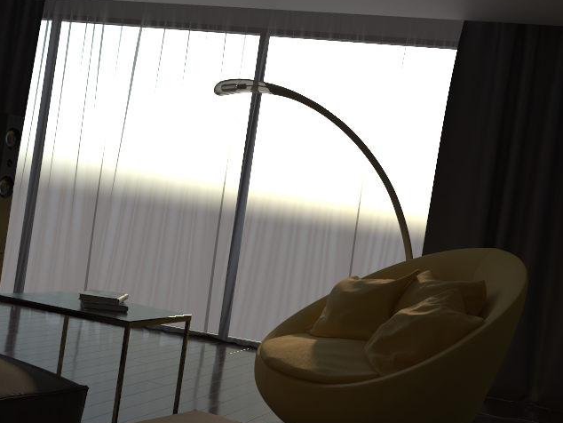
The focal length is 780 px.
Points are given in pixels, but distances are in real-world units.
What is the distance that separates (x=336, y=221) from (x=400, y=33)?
1.49 meters

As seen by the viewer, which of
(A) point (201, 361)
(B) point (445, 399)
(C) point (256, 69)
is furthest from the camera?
(C) point (256, 69)

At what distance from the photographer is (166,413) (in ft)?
12.3

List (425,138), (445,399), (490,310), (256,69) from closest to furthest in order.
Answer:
(445,399) → (490,310) → (425,138) → (256,69)

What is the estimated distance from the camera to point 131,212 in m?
6.44

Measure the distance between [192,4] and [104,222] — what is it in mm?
1919

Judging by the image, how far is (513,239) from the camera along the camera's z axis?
208 inches

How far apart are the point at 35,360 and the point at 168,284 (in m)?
1.85

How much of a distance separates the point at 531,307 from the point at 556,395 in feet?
1.96

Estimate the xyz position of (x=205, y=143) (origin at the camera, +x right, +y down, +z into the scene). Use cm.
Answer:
(-60, -54, 621)

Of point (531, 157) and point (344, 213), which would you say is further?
point (344, 213)

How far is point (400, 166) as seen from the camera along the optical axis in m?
5.78

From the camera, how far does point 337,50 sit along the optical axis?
5.98 m

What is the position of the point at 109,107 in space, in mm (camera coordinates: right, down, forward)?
(-1419, -862, 6506)

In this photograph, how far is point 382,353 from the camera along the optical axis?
3340 millimetres

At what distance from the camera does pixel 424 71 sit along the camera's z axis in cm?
582

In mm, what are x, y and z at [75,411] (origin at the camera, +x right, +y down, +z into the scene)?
(-630, 613, 2397)

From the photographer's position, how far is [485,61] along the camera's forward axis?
5342 mm

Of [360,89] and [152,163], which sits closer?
[360,89]

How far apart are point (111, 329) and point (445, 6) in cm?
340

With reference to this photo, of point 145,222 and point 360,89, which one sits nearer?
point 360,89

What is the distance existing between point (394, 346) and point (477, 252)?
0.94 metres

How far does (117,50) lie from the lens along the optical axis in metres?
6.53
